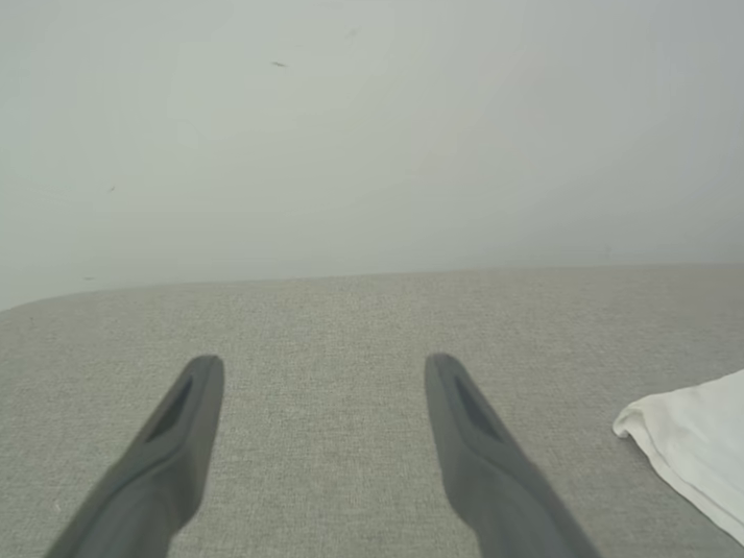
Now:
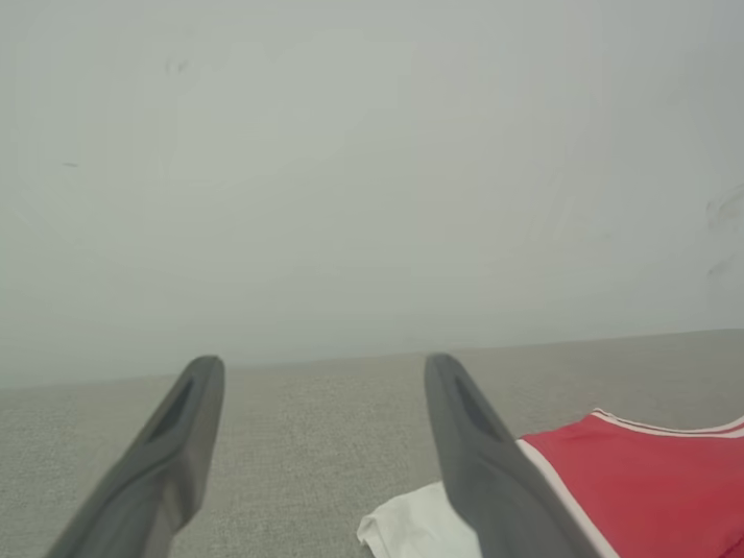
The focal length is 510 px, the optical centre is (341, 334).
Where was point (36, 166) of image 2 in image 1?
[246, 67]
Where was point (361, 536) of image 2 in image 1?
[619, 428]
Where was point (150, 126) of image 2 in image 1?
[357, 19]
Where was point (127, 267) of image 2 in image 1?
[325, 170]
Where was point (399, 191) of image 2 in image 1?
[618, 83]
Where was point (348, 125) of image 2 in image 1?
[567, 6]
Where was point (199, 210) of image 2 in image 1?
[399, 109]
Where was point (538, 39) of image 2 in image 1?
out of view
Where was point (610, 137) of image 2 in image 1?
out of view
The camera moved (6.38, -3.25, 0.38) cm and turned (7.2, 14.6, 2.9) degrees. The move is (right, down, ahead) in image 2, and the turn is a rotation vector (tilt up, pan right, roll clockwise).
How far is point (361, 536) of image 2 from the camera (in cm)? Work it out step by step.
Same point in image 1: (619, 428)
Lens distortion: small
With the camera's turn undone = (619, 428) rotated by (-7.2, -14.6, -2.9) degrees = (479, 473)
Parallax in x = 479 − 361 = 118 px
Pixels from centre = 479 − 341 = 138 px
Depth = (focal length × move right − pixels from centre × move ahead) ÷ parallax = (510 × 6.38 − 138 × 0.38) ÷ 118 = (3253.8 − 52.44) ÷ 118 = 3201.36 ÷ 118 = 27.1 cm
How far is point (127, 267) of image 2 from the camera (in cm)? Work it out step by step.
Same point in image 1: (325, 170)
Lens distortion: small
With the camera's turn undone = (325, 170) rotated by (-7.2, -14.6, -2.9) degrees = (187, 238)
Parallax in x = 187 − 127 = 60 px
Pixels from centre = 187 − 341 = -154 px
Depth = (focal length × move right − pixels from centre × move ahead) ÷ parallax = (510 × 6.38 − (-154) × 0.38) ÷ 60 = (3253.8 − (-58.52)) ÷ 60 = 3312.32 ÷ 60 = 55.2 cm
